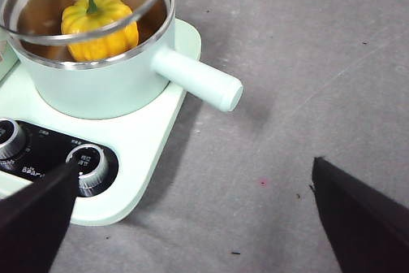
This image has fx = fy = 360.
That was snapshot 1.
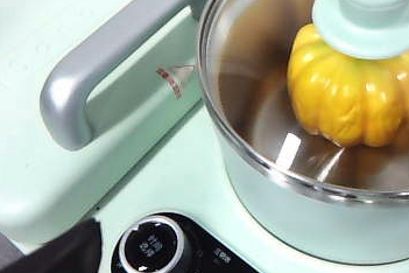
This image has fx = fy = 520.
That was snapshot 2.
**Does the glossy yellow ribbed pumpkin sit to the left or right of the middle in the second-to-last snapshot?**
left

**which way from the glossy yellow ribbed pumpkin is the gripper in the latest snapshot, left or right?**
left

